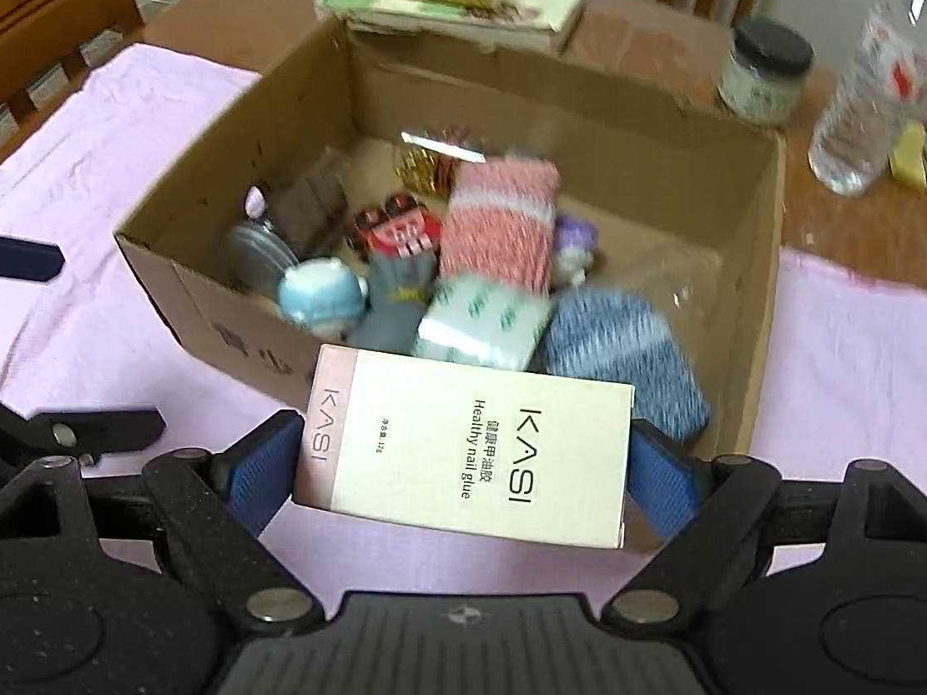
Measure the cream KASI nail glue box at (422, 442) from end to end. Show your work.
Actual size ≈ 6.7 cm
Edges: (303, 427), (627, 470)
Size in pixels = √((627 - 303)² + (470 - 427)²) = 327 px
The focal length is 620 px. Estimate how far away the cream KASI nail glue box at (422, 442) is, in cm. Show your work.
Distance from the camera = focal length × actual size / size in pixels = 620 × 6.7 / 327 = 12.7 cm
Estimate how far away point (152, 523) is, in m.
0.077
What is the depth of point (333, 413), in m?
0.126
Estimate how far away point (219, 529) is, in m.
0.070
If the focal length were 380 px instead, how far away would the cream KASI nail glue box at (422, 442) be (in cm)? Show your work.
Distance from the camera = focal length × actual size / size in pixels = 380 × 6.7 / 327 = 7.8 cm
